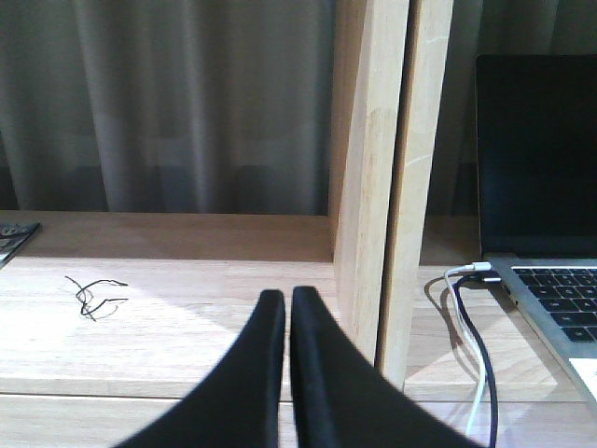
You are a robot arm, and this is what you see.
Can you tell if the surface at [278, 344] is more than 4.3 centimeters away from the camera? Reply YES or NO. YES
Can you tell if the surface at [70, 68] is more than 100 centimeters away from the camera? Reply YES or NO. NO
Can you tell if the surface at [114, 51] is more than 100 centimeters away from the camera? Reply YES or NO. NO
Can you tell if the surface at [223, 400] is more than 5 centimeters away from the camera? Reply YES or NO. YES
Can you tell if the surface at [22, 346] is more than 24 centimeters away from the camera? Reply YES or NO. YES
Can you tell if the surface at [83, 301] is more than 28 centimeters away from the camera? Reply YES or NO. YES
